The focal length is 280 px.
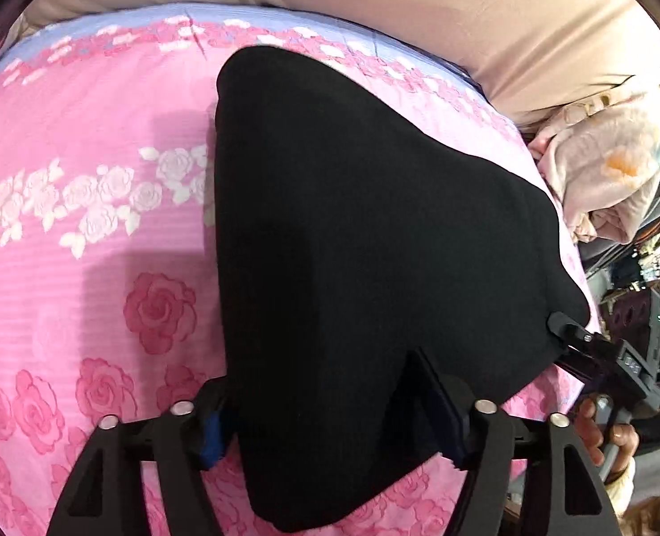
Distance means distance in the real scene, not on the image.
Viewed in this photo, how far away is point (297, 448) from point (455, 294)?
0.375ft

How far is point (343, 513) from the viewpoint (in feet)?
0.28

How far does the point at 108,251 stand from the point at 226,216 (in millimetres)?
66

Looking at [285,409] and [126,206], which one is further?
[126,206]

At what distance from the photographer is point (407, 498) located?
4.26 inches

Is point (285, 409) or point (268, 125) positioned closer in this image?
point (285, 409)

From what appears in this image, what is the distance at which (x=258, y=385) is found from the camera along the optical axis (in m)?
0.09

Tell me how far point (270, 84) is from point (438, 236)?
138 mm

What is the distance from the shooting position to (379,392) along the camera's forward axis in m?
0.11

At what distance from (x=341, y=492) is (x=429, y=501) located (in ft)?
0.24

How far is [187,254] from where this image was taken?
4.85 inches

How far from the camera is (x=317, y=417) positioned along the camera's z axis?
3.70 inches

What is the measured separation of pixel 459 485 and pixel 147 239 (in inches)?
9.11

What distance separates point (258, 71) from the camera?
0.14 meters

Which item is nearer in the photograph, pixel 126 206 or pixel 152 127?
pixel 126 206

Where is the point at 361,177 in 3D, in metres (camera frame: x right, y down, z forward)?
(0.017, -0.049, 0.145)

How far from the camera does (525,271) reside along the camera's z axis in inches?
6.98

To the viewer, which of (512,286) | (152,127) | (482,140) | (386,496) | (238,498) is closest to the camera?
(238,498)

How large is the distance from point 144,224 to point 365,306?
0.12m

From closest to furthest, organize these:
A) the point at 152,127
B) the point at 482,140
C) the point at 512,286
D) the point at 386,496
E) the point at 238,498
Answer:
the point at 238,498, the point at 386,496, the point at 152,127, the point at 512,286, the point at 482,140

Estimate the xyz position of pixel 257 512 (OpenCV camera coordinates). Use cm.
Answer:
(-3.1, 10.2, 7.9)

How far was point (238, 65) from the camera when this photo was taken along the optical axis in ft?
0.48

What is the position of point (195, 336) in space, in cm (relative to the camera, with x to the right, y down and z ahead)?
(-6.0, 3.0, 11.0)
